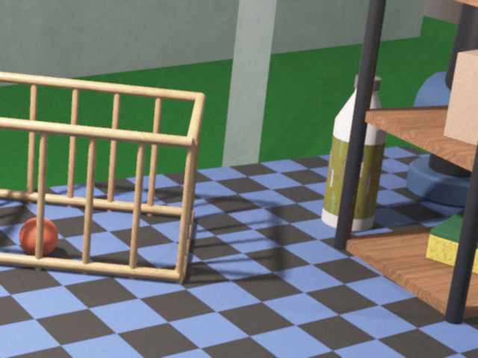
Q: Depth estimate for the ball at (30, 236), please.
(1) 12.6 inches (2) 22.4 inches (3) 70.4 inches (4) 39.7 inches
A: (4) 39.7 inches
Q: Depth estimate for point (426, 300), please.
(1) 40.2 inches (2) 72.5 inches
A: (1) 40.2 inches
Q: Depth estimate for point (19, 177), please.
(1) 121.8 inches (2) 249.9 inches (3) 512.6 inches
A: (1) 121.8 inches
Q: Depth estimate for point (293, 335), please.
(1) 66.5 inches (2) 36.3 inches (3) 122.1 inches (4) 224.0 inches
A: (2) 36.3 inches
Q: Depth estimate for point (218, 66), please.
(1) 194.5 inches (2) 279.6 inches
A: (1) 194.5 inches
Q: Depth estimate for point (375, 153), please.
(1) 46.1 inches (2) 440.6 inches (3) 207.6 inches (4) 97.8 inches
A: (1) 46.1 inches
